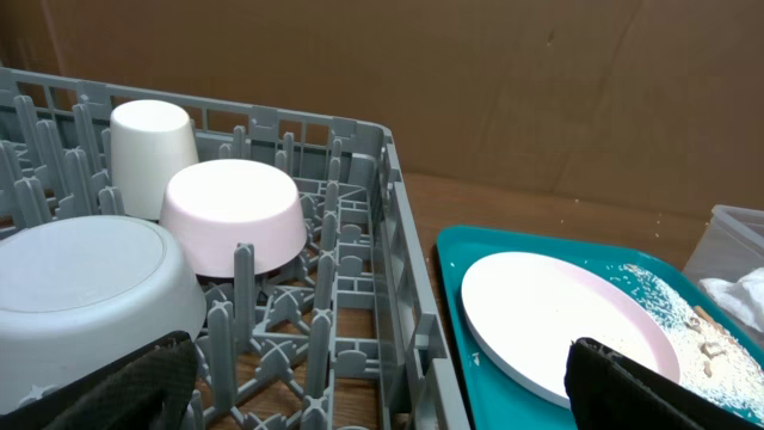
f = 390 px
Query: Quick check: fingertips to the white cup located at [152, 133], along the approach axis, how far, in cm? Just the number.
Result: 22.7
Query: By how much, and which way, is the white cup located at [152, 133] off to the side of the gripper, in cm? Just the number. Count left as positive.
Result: 18.0
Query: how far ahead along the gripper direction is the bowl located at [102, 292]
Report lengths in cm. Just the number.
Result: 8.7
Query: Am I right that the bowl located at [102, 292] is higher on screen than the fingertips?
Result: yes
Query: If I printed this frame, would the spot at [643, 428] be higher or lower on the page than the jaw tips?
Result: lower
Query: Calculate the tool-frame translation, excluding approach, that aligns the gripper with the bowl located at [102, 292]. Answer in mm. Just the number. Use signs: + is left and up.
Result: [142, -49]
